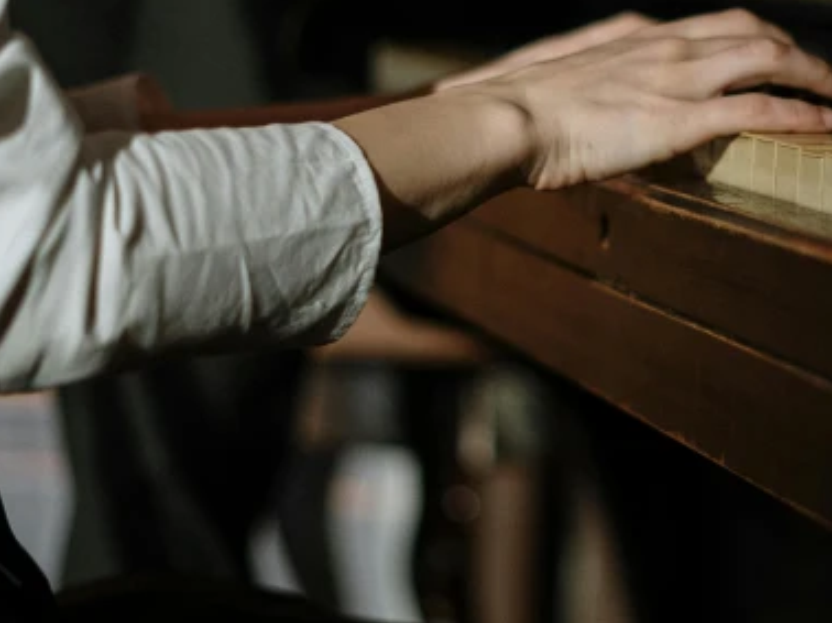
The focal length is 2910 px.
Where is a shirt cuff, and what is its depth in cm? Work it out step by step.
Position in the image: (364, 230)
Endpoints: (344, 335), (357, 144)
Size in pixels = √((357 − 344)² + (335 − 144)²) = 191 px
Physical size ≈ 10.5 cm
Distance = focal length × physical size ÷ size in pixels = 2910 × 10.5 ÷ 191 = 160.0 cm
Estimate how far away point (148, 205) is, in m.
1.519
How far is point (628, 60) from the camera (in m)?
1.722
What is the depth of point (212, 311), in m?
1.542
